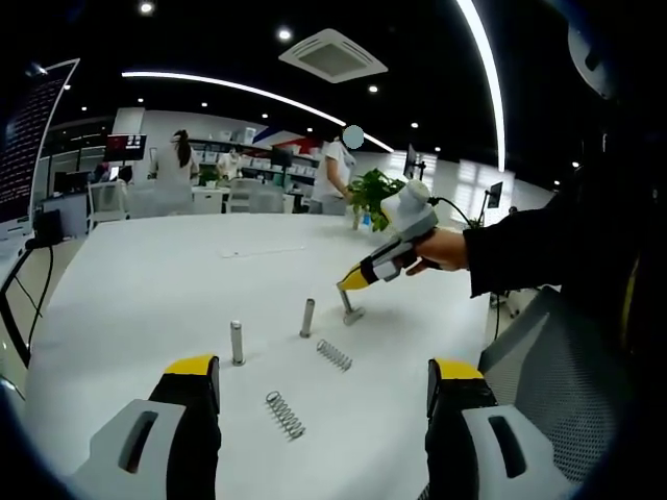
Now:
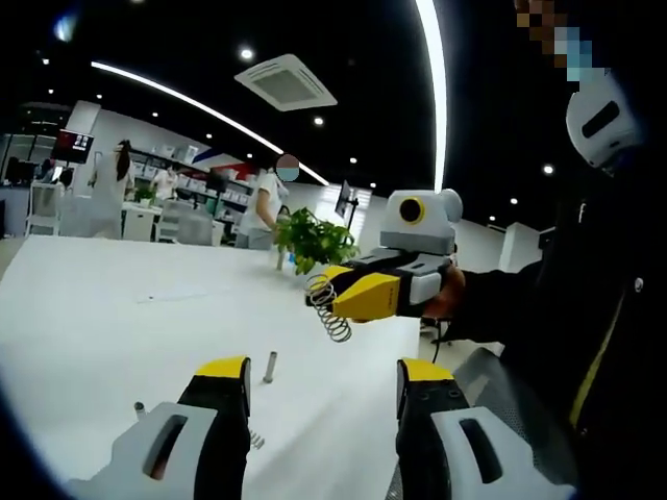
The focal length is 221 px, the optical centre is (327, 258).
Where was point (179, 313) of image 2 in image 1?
[264, 264]
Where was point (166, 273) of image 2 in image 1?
[246, 235]
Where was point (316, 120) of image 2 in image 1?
[370, 88]
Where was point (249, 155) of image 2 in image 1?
[309, 129]
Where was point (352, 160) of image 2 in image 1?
[414, 125]
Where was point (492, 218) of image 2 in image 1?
[557, 182]
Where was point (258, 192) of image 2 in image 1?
[326, 160]
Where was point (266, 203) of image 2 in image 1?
[335, 170]
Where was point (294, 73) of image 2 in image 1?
[338, 46]
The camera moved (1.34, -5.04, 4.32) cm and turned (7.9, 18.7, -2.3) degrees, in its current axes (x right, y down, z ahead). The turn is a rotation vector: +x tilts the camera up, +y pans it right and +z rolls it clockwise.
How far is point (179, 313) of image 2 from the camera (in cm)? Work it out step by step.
Match in image 1: (264, 264)
Lens distortion: too large to triangulate
Depth ≈ 40.9 cm
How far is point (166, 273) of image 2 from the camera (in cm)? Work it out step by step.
Match in image 1: (246, 235)
Lens distortion: too large to triangulate
Depth ≈ 58.1 cm
